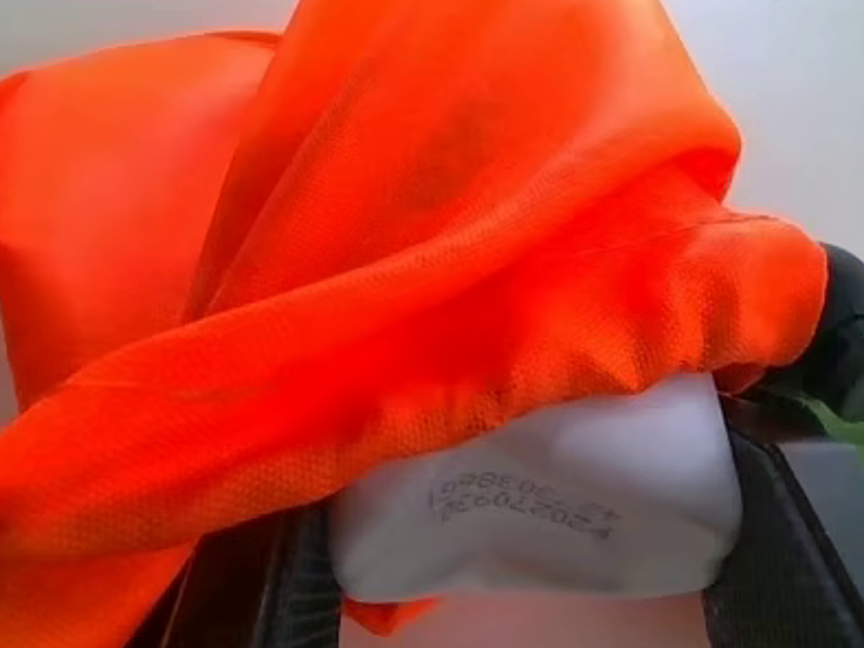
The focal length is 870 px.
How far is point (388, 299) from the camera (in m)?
0.063
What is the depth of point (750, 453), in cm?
7.2
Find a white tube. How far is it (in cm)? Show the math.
Location: (535, 497)
Opposite edges: (334, 566), (735, 473)
Size in the image = sqrt((735 - 334)**2 + (566 - 473)**2) = 412 px
Physical size ~ 3.6 cm
Distance = focal length * physical size / size in the image = 870 * 3.6 / 412 = 7.6 cm
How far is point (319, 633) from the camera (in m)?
0.075
